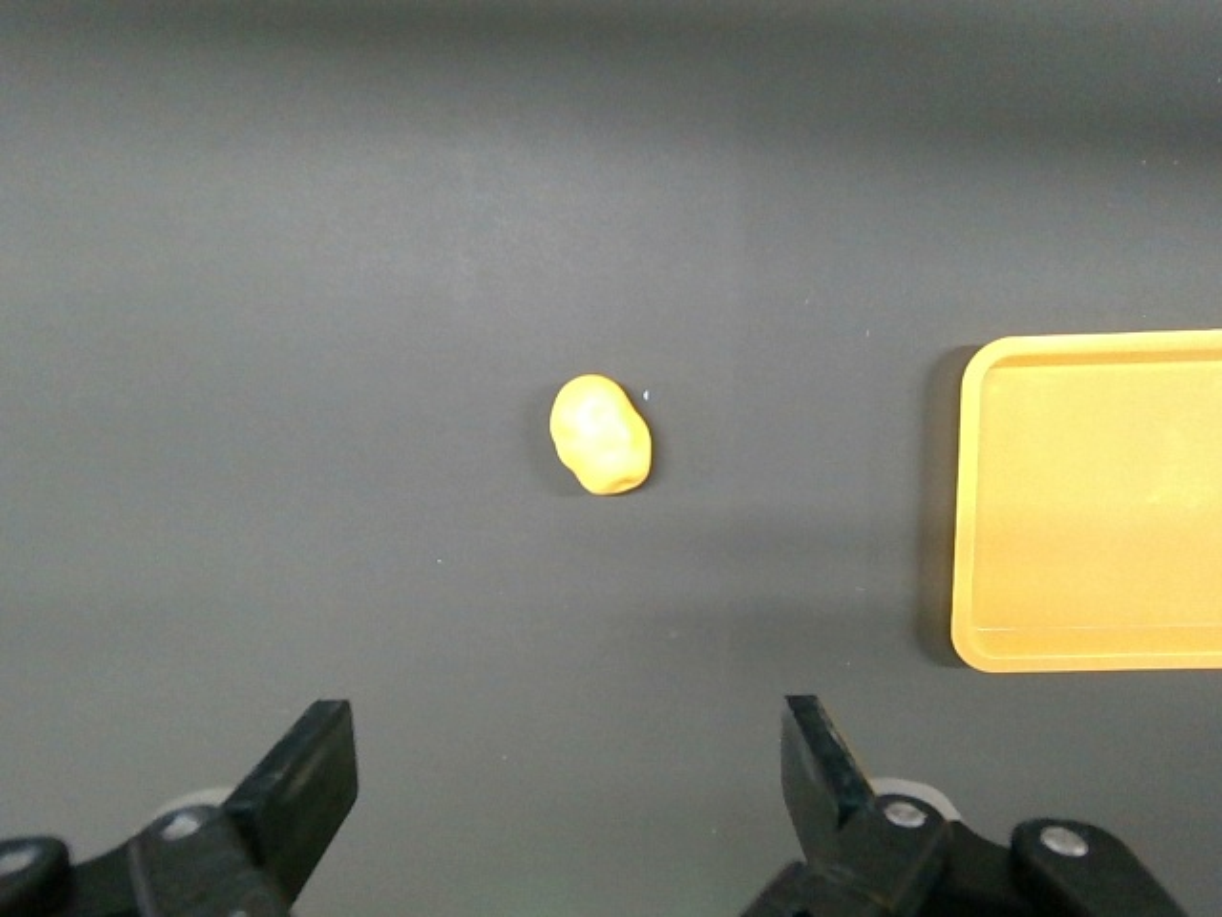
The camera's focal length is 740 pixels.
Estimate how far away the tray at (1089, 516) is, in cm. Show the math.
Actual size ~ 26.4 cm
Opposite edges: (1087, 335), (1087, 669)
Apparent size = 669 - 335 = 334 px
Depth = focal length * actual size / apparent size = 740 * 26.4 / 334 = 58.5 cm
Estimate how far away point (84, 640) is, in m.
0.64
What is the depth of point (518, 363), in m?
0.59
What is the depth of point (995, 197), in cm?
55.5
